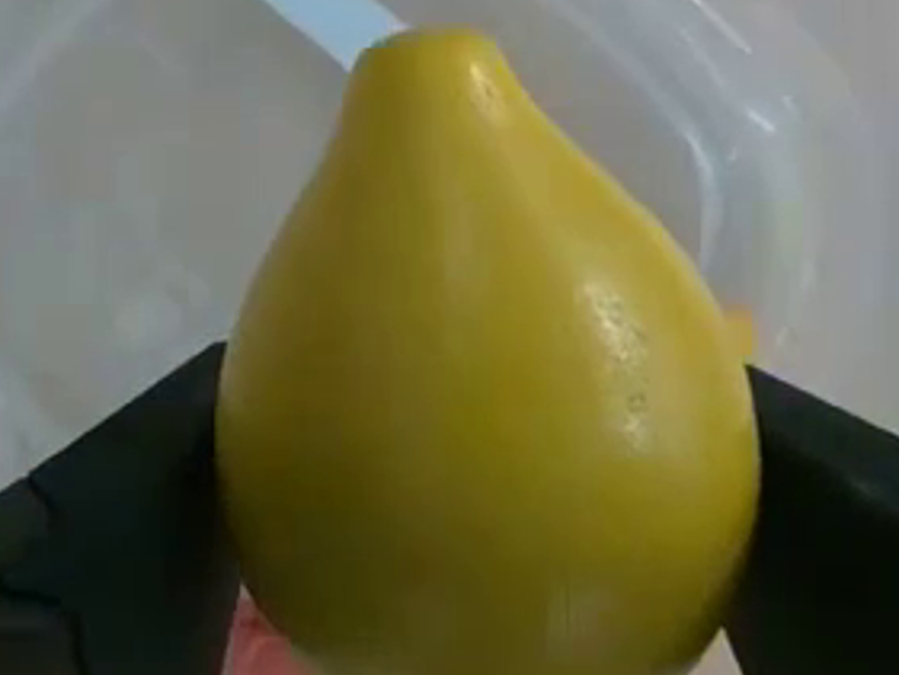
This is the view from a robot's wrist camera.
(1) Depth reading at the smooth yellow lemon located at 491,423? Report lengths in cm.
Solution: approx. 7.4 centimeters
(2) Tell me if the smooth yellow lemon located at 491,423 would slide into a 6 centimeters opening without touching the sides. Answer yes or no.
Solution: yes
